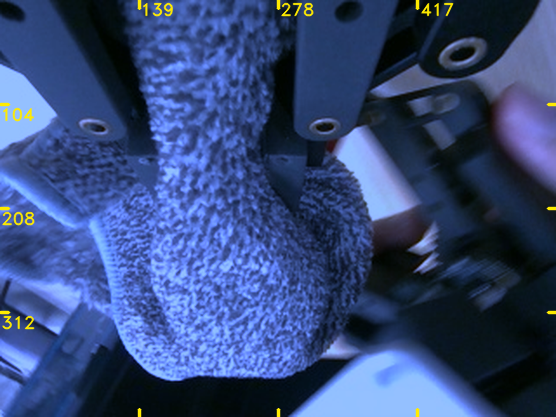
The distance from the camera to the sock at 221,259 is 8.1cm.
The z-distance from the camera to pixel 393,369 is 6.9cm.
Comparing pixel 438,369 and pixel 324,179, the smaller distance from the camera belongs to pixel 438,369.
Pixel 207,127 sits 6.9cm from the camera.
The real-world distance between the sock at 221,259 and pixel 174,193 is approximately 1.8cm.
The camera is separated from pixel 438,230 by 11.7cm.
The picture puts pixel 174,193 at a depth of 7.4cm.
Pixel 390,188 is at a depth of 27.2cm.
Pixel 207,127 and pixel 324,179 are 3.9cm apart.
